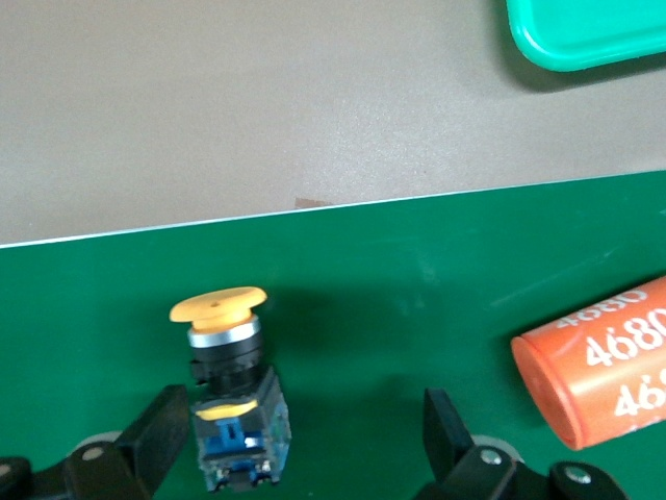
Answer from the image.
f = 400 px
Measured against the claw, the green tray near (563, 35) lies right.
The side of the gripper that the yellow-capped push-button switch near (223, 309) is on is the left.
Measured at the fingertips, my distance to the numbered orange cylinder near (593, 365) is 110 millimeters.
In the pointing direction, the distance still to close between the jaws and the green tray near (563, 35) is 91 millimeters.
